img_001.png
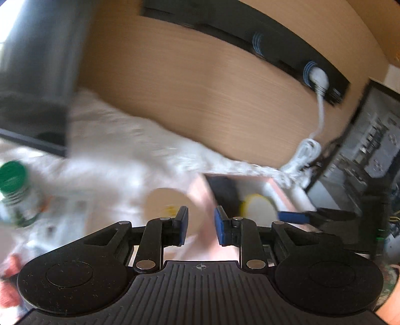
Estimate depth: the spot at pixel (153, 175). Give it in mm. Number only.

334

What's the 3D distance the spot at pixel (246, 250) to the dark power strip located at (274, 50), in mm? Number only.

355

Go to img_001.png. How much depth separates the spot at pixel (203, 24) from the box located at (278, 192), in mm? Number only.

143

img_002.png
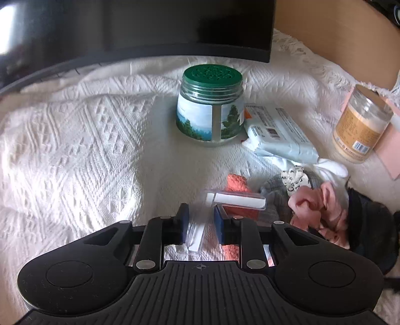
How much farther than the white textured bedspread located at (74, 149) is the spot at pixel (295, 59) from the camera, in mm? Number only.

111

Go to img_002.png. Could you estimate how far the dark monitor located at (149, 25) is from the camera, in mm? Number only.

197

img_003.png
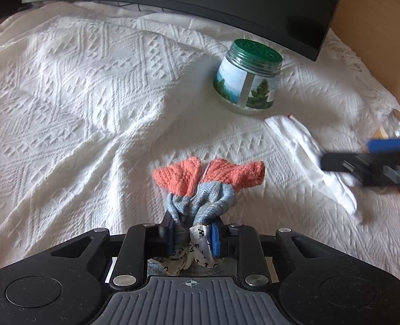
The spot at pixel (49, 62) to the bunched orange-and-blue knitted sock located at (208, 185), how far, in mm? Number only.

279

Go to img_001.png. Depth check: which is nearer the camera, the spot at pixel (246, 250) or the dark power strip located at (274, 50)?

spot at pixel (246, 250)

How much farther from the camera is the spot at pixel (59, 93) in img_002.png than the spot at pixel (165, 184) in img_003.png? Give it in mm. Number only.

82

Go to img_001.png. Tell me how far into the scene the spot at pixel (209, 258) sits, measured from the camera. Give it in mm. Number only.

277

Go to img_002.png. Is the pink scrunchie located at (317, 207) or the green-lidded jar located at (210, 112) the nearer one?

pink scrunchie

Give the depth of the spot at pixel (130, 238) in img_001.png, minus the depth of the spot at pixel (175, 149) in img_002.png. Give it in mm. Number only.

-125

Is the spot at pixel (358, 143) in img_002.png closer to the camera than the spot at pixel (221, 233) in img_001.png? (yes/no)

No

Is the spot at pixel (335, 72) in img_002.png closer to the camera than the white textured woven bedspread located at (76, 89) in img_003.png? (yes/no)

No

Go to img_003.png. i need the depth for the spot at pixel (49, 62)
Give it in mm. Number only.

238

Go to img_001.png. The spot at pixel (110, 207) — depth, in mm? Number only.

276

